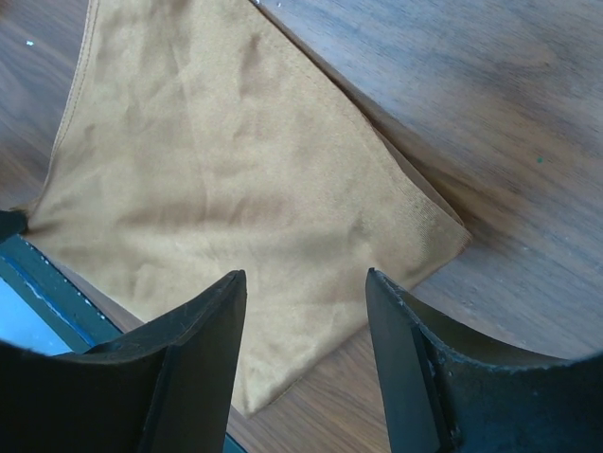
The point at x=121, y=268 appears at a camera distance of 33 centimeters.
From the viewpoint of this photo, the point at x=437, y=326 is 9 centimeters away.
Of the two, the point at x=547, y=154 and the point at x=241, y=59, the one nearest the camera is the point at x=547, y=154.
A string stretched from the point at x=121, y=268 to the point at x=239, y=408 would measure 16 centimeters.
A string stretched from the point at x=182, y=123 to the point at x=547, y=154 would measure 19 centimeters.
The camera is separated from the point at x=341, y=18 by 16 centimeters.
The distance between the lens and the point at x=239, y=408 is 32 centimeters.
